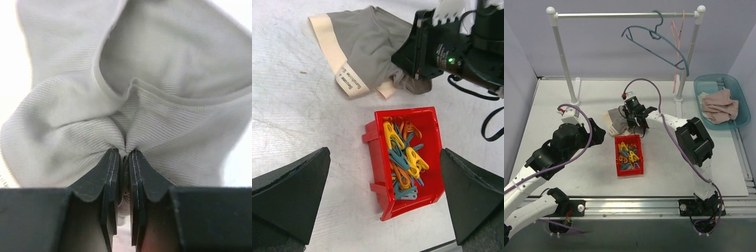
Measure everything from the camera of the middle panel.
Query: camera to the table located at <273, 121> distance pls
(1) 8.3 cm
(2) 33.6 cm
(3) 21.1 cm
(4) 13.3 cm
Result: (2) 33.6 cm
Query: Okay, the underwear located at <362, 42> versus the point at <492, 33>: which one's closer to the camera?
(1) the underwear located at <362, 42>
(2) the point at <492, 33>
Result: (2) the point at <492, 33>
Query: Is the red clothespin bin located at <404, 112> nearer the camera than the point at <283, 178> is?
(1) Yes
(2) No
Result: (2) No
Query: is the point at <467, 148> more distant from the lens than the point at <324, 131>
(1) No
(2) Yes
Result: (2) Yes
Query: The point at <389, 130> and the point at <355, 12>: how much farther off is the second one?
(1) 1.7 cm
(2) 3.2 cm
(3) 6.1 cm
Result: (3) 6.1 cm
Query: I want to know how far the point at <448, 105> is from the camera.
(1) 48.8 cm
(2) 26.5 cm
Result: (1) 48.8 cm
